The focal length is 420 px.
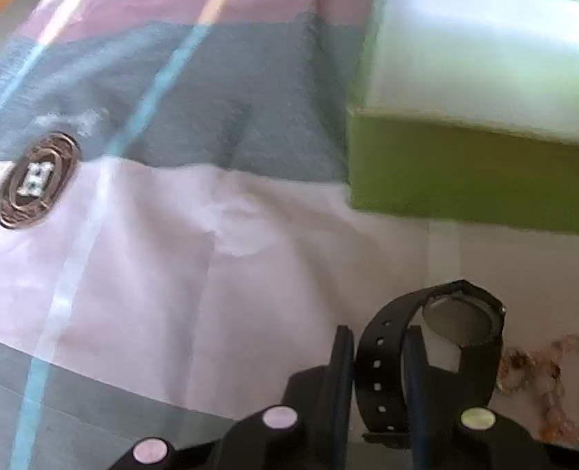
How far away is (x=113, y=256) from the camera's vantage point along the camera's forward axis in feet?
0.740

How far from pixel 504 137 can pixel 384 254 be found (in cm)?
8.2

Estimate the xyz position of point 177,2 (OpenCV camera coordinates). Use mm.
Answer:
(-118, -220, 357)

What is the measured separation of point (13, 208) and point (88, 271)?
0.332ft

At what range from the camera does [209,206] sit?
0.230m

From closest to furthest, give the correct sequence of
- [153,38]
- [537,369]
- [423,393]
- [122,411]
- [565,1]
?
[423,393] → [537,369] → [122,411] → [565,1] → [153,38]

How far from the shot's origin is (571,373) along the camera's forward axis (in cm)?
15.6

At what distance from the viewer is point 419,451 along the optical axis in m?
0.070

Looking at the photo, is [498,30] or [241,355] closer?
[241,355]

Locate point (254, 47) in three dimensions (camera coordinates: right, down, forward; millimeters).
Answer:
(-31, -141, 299)

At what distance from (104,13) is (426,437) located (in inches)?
18.38

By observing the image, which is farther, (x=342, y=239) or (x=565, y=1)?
(x=565, y=1)

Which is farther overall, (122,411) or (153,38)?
(153,38)

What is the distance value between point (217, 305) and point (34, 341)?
4.65 inches

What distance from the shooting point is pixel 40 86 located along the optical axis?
32.8 centimetres

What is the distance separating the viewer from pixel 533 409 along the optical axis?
0.502 ft

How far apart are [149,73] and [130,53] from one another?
0.045 meters

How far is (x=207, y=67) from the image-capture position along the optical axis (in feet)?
0.968

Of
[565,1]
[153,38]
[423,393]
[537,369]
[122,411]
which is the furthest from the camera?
[153,38]

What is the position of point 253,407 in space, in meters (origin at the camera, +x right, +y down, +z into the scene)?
(-0.018, 0.075, 0.177)

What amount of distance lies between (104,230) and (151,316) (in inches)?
2.58

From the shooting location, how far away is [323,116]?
25.2 centimetres

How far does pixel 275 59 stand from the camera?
0.941 feet
